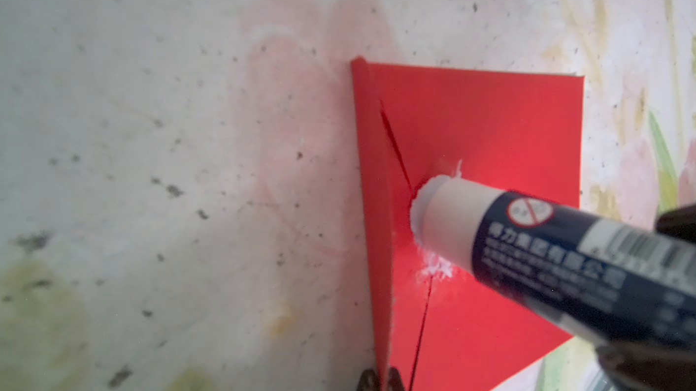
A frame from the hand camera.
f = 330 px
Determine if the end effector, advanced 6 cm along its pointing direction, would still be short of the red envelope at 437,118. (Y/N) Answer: N.
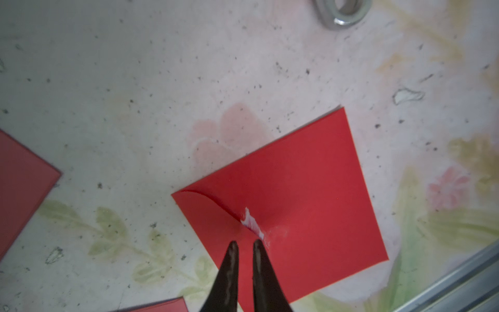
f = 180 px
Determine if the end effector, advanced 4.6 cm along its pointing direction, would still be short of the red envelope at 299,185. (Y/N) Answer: N.
